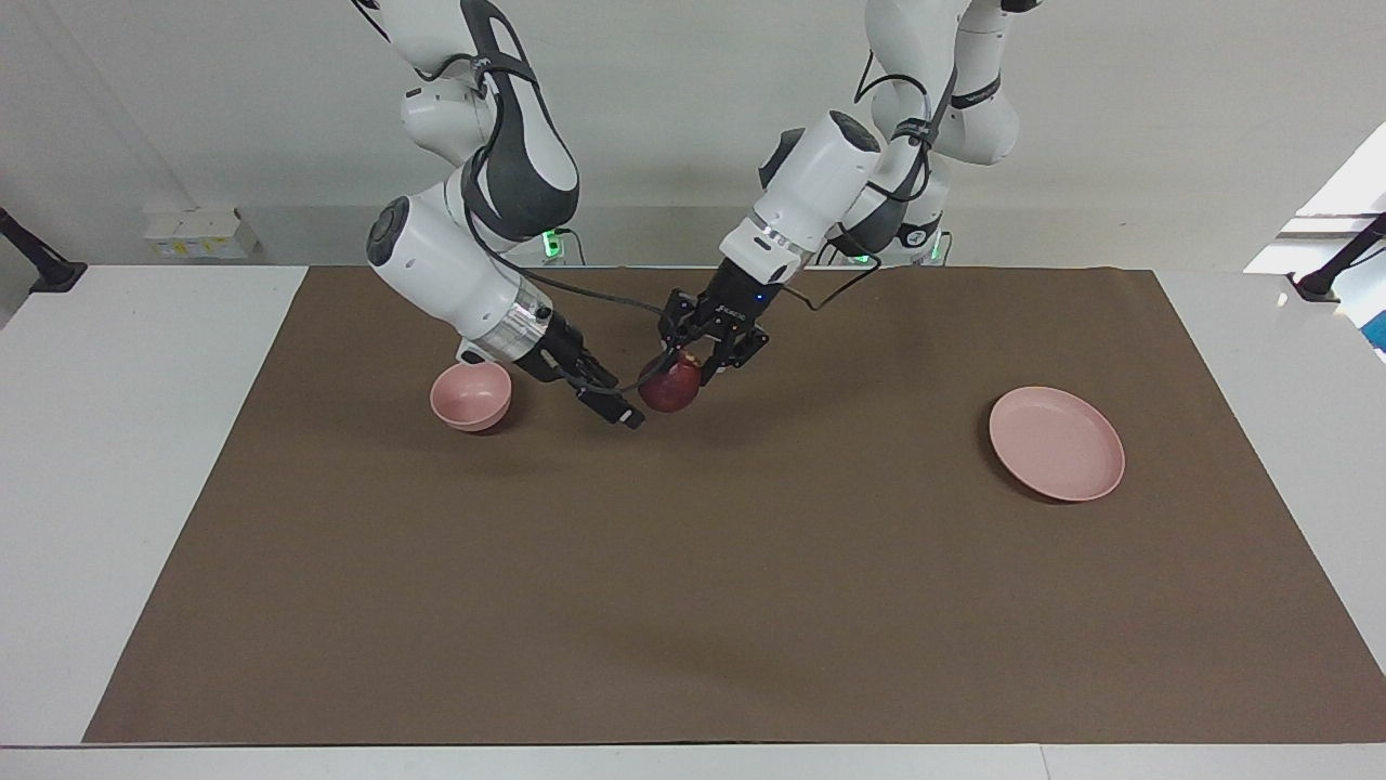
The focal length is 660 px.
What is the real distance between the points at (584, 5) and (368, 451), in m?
1.078
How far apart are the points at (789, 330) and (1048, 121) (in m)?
1.115
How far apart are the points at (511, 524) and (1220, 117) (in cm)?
200.1
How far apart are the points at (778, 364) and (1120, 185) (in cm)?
141.4
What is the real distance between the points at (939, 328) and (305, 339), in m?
1.087
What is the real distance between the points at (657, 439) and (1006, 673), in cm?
55.8
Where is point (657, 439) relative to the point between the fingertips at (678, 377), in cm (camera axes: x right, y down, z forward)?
-3.6, 9.1, 18.1
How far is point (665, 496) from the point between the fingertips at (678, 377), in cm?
21.3
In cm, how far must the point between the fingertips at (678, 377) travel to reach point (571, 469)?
25.9
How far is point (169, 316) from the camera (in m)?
1.150
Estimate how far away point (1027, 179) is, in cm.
185.5
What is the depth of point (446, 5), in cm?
66.8
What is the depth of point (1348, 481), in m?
1.002
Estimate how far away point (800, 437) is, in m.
1.031
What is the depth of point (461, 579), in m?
0.887
